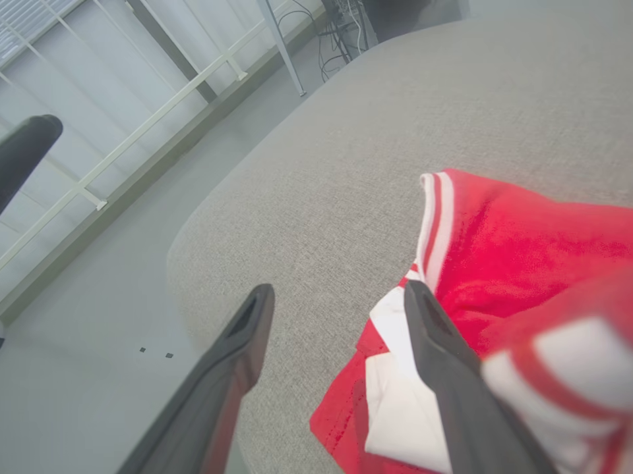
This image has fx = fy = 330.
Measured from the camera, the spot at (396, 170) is 0.285 meters away.
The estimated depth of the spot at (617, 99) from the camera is 0.196 meters.
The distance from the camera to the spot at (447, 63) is 0.379 meters.
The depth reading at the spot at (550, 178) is 0.185 meters.
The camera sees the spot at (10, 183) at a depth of 0.109 meters.
